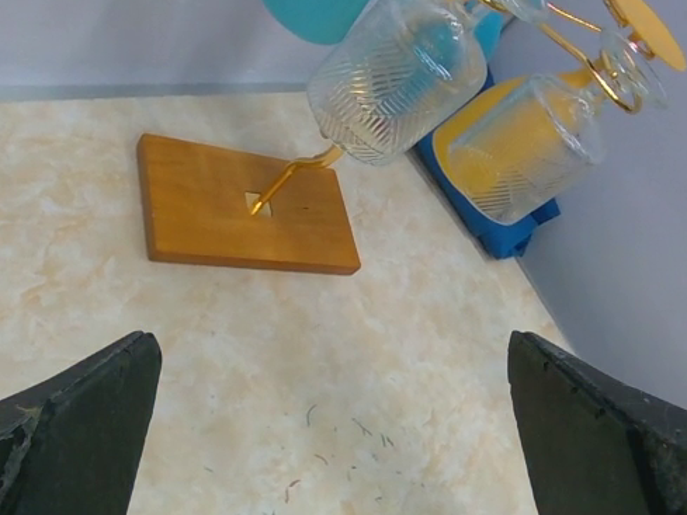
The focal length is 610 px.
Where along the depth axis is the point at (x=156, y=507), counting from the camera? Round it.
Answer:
41 cm.
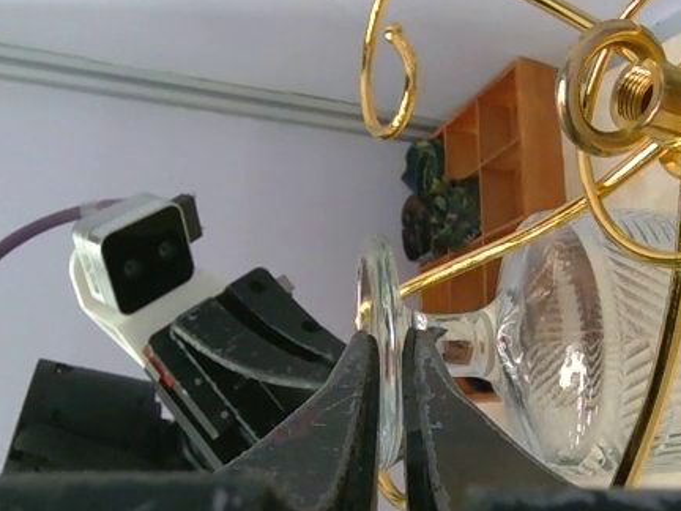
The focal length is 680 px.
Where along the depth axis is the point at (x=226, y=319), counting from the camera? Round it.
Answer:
29 cm.
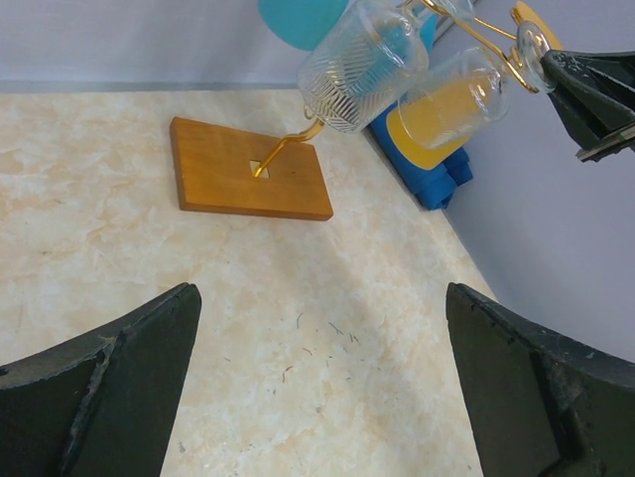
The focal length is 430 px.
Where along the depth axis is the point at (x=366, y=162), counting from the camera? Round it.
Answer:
74 cm.
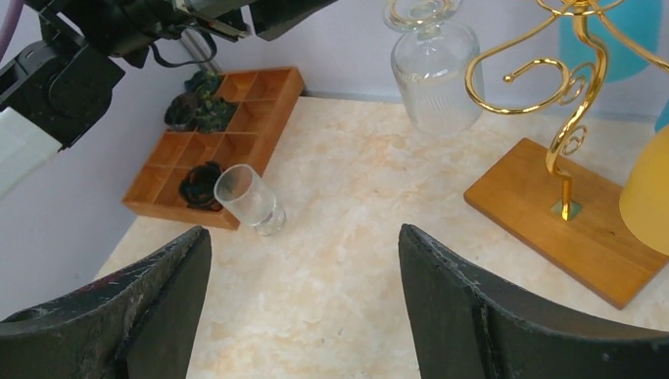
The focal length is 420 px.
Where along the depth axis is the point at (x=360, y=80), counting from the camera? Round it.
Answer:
79 cm.
